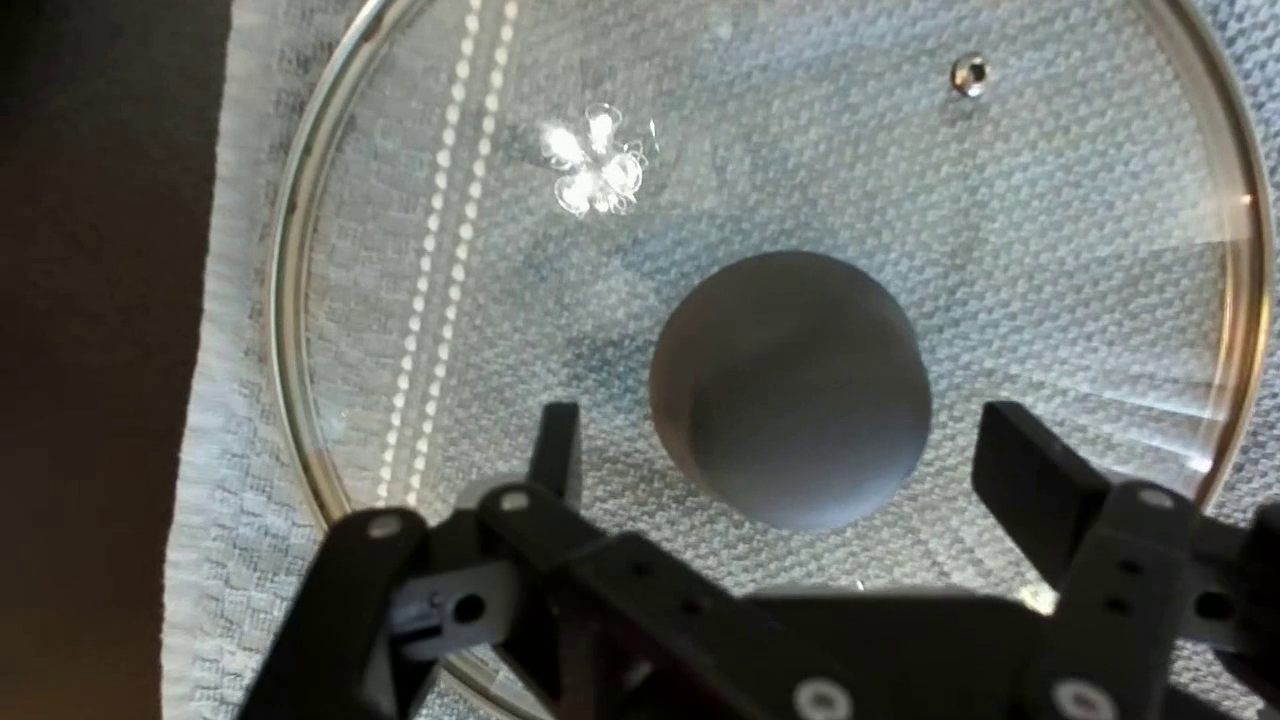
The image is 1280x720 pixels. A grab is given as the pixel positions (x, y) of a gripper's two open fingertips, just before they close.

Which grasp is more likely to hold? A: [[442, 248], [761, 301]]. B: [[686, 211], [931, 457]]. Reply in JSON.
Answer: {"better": "B", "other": "finger_hits_object"}

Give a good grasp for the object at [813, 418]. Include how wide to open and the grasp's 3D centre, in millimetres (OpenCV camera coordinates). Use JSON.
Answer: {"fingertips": [[633, 464], [919, 273]], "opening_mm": 86, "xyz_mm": [33, 2, 185]}

